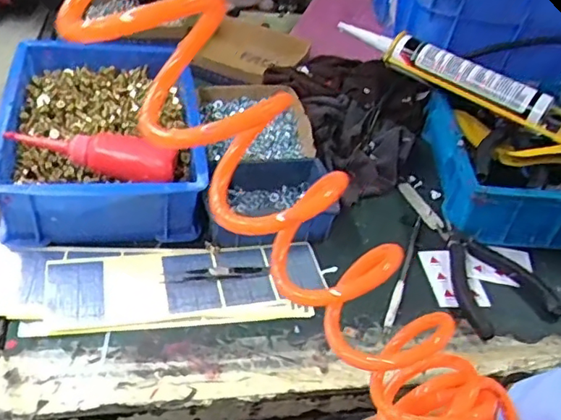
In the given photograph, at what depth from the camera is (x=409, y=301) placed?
1.903 feet

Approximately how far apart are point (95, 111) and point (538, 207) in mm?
527

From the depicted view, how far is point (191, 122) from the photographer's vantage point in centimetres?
68.7

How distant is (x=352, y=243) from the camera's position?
2.104ft

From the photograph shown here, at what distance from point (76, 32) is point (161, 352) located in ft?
1.136

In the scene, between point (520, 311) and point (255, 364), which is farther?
point (520, 311)

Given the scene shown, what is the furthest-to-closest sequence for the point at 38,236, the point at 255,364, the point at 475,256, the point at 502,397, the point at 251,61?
1. the point at 251,61
2. the point at 475,256
3. the point at 38,236
4. the point at 255,364
5. the point at 502,397

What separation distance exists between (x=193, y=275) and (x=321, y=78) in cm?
38.6

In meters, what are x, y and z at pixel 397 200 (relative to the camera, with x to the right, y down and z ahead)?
(0.145, -0.012, 0.698)

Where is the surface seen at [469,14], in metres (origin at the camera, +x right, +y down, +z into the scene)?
(0.250, -0.258, 0.745)

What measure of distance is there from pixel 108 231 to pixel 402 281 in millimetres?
313

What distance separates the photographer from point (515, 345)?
1.833 ft

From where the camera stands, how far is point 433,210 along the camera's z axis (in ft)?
2.272

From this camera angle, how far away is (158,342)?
0.522 metres

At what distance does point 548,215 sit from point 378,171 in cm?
20.5

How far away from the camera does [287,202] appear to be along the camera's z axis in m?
0.682

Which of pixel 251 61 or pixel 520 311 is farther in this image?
pixel 251 61

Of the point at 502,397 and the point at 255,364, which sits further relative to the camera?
the point at 255,364

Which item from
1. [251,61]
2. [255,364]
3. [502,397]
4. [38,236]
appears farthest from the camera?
[251,61]

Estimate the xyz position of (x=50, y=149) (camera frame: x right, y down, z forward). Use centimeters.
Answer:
(-23.9, -6.3, 58.8)

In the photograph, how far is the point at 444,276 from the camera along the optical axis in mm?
615

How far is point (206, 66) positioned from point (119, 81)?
5.98 inches

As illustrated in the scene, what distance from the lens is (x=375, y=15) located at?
1.064 metres
